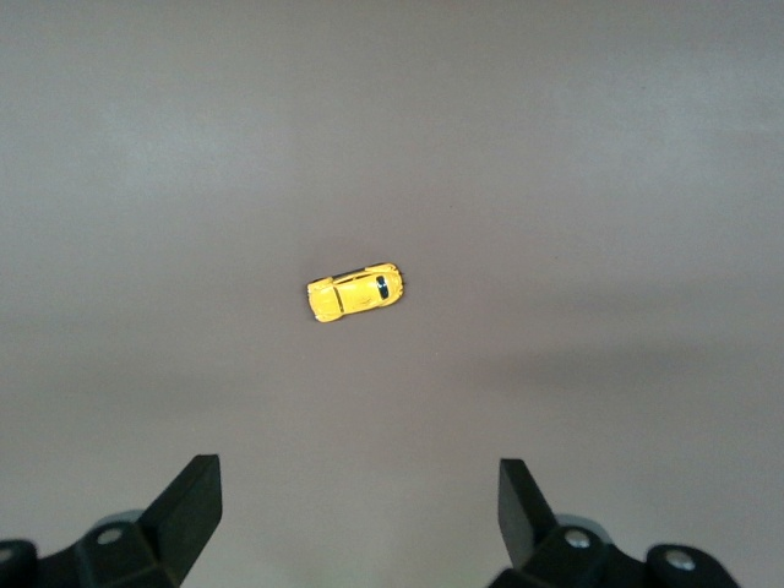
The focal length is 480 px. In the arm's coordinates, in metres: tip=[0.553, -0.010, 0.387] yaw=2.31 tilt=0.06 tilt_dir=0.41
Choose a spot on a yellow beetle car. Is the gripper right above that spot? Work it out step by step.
Yellow beetle car: pixel (374, 287)
Spot straight below the gripper: (388, 294)
Offset right in the picture ≈ -0.015 m
Offset up in the picture ≈ 0.009 m
Picture right, in the arm's axes = (cos(yaw), sin(yaw)) = (cos(2.31), sin(2.31)) = (-0.674, 0.739)
Picture up, in the arm's axes = (-sin(yaw), cos(yaw)) = (-0.739, -0.674)
Move = offset right · picture right + offset up · picture up = -0.015 · (-0.674, 0.739) + 0.009 · (-0.739, -0.674) = (0.003, -0.017) m
Target = tip + move = (0.553, -0.010) + (0.003, -0.017) = (0.556, -0.027) m
Length of the move = √(0.003² + (-0.017)²) = 0.017 m
Lined up (within 0.02 m)? 0.017 < 0.02, so yes
